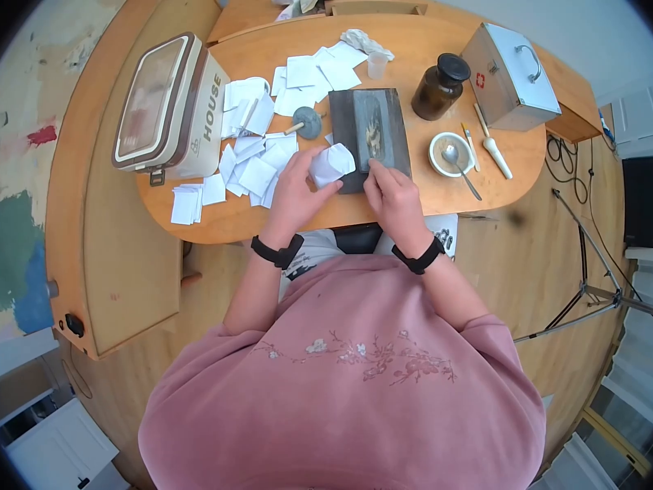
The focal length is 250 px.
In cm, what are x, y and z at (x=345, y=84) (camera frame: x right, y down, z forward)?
(4.1, -36.3, 48.0)

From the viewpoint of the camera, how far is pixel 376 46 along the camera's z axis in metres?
0.452

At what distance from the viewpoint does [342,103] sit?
45.1 cm

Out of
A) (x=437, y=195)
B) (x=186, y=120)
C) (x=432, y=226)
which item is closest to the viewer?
(x=186, y=120)

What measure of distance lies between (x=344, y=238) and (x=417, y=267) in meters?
0.338

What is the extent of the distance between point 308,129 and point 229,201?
23.5 cm

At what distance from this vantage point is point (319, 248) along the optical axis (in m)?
0.640

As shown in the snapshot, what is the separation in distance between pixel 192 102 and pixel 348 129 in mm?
312

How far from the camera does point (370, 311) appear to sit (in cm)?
37.6

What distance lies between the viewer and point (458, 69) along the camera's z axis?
303mm

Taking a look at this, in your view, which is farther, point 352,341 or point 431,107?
point 431,107

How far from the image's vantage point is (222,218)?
1.717 feet

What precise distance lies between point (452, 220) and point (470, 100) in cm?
31.3

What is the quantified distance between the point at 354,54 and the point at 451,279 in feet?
1.761

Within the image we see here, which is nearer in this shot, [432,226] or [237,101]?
[237,101]

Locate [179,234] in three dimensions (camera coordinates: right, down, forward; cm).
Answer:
(-35.7, -2.7, 53.1)

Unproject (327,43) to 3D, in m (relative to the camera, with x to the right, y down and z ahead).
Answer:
(-0.003, -0.495, 0.467)

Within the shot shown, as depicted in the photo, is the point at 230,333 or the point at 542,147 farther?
the point at 542,147

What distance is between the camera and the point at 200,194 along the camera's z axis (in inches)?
20.48

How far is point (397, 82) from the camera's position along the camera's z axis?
18.62 inches

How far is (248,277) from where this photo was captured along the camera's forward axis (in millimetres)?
410

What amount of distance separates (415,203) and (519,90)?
1.140 feet

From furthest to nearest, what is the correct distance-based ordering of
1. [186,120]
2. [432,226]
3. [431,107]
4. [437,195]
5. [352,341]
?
[432,226]
[437,195]
[431,107]
[186,120]
[352,341]
